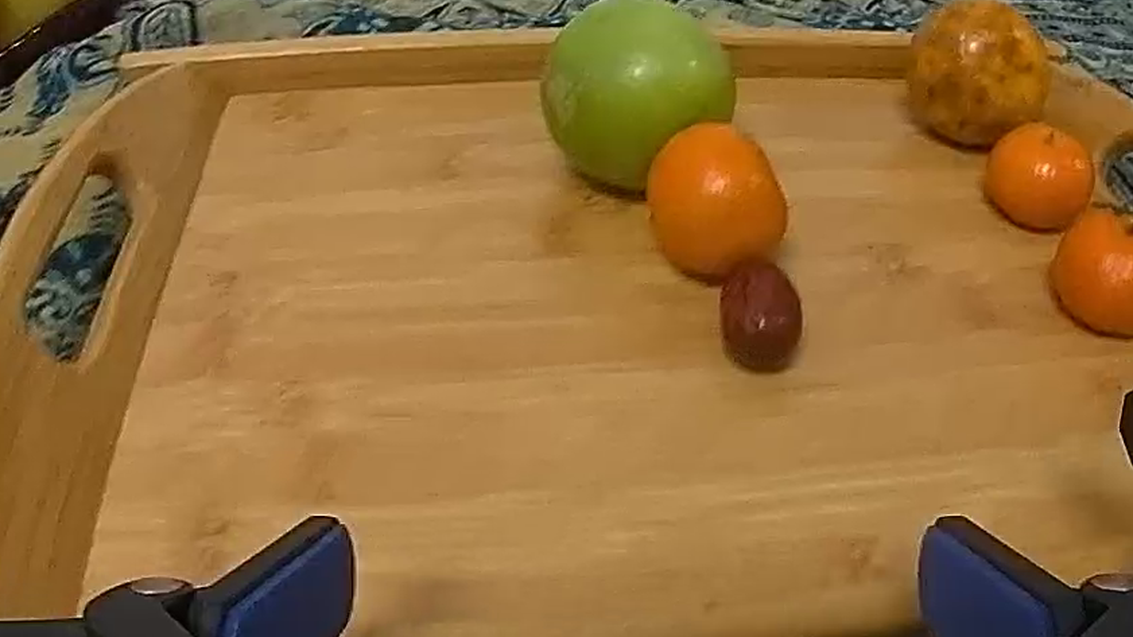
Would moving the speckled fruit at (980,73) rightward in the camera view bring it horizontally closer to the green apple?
no
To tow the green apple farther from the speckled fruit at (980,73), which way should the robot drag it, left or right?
left
